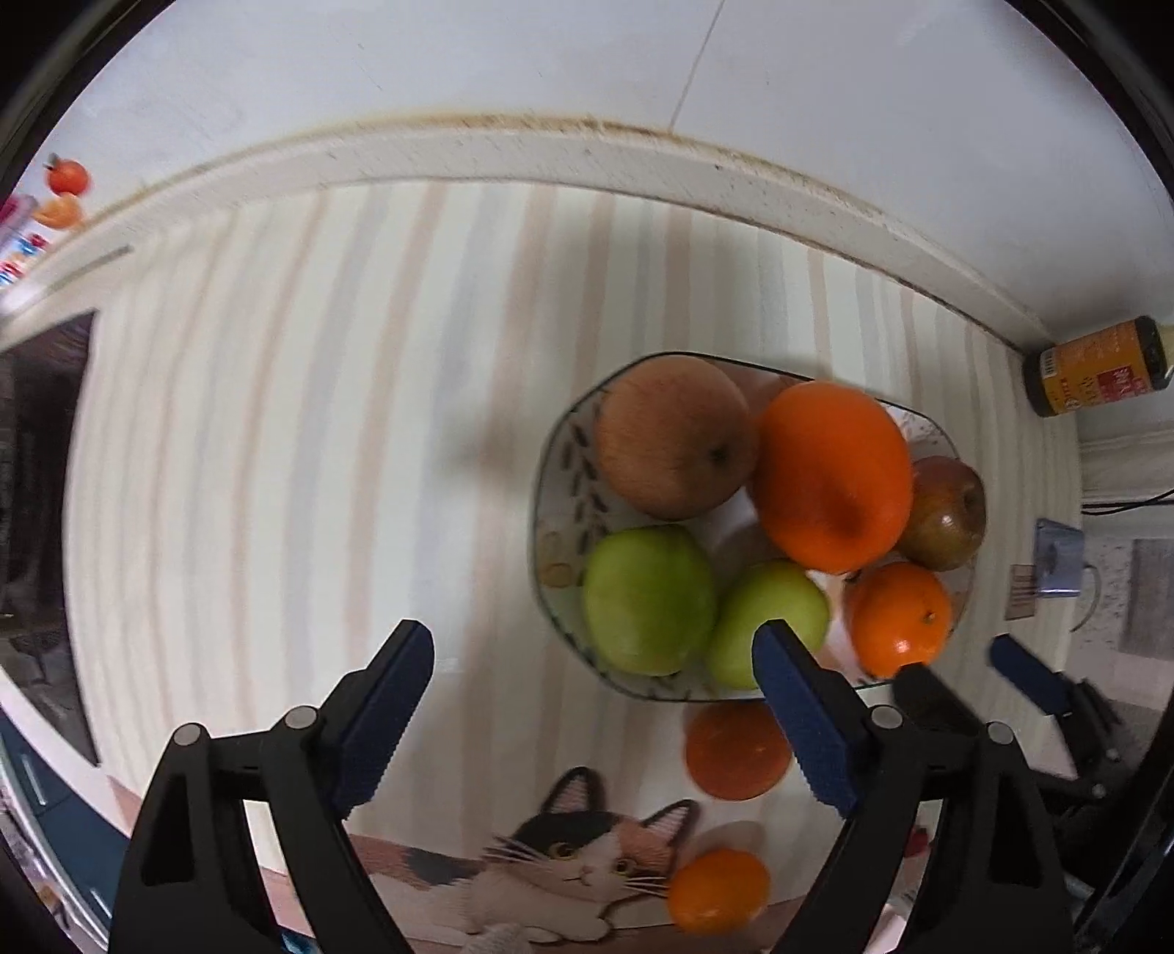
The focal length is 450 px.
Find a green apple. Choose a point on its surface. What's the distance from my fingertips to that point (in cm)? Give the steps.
Where the fingertips would meet: at (588, 615), depth: about 13.1 cm
Green apple: at (650, 594), depth: about 15.3 cm
Ahead = object depth - fingertip depth = 15.3 - 13.1 = 2.2 cm
Right of the fingertips: about 2.1 cm
Down from the fingertips: about -0.1 cm
Total distance = sqrt(ahead^2 + right^2 + down^2) = sqrt(2.2^2 + 2.1^2 + (-0.1)^2) = 3.0 cm
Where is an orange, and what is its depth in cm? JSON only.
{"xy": [833, 475], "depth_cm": 14.8}
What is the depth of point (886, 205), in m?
0.190
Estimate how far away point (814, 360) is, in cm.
22.9
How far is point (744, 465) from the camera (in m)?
0.154
